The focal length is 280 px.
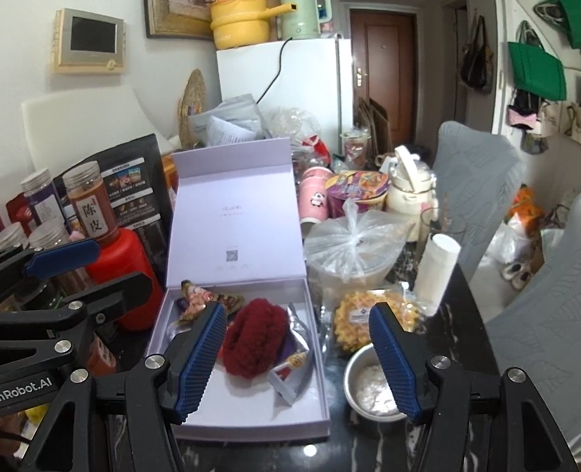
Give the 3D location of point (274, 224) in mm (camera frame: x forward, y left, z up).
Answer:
(448, 26, 18)

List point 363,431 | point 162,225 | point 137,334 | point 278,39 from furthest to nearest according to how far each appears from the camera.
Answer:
point 278,39, point 162,225, point 137,334, point 363,431

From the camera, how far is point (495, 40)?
1.123 meters

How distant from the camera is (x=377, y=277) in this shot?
37.3 cm

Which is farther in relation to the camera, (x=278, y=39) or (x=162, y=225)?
(x=278, y=39)

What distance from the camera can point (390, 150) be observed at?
3.340 feet

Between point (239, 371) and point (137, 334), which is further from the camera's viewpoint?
point (137, 334)

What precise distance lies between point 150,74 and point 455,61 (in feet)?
9.732

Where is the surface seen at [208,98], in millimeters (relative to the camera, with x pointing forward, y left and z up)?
(1032, 349, 577)

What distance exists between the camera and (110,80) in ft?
1.621

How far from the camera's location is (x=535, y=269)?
1.188 m

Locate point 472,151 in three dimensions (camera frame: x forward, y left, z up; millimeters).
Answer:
(644, -520, 239)

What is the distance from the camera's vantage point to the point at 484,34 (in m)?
1.251

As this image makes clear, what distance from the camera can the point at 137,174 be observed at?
1.342 ft

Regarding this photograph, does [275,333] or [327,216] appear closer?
[275,333]

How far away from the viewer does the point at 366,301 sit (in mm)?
362

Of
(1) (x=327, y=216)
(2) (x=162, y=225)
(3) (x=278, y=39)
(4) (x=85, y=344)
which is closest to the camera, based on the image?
(4) (x=85, y=344)

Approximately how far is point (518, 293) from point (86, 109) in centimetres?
207.8

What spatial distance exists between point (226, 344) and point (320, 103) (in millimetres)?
901

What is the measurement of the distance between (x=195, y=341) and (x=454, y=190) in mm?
793

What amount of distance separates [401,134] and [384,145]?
118.20 inches

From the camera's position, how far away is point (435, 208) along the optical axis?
0.463 meters

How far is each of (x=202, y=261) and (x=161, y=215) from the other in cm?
12.1
